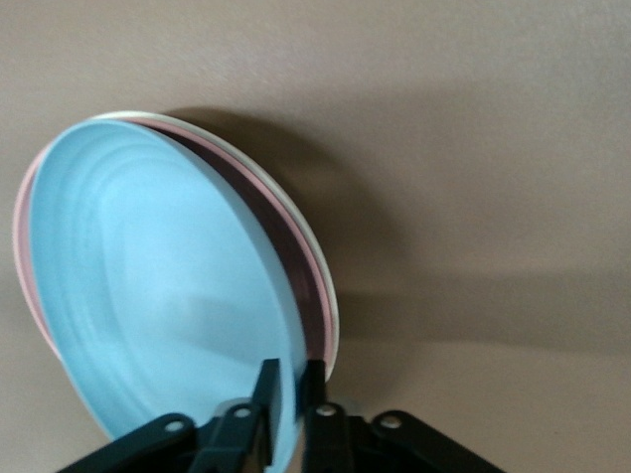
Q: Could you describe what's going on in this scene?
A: A black gripper reaches in from the bottom of the view, with its fingers at the edge of a group of overlapping round dishes. The front one is light blue, with a pink one and a whitish one behind it. They cast a soft shadow on a plain beige surface, and the picture is a little blurry.
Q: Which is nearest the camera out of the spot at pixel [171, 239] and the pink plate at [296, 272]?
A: The pink plate at [296, 272].
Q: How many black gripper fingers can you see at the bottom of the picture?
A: There are two black gripper fingers.
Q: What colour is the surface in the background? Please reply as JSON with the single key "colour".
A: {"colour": "beige"}
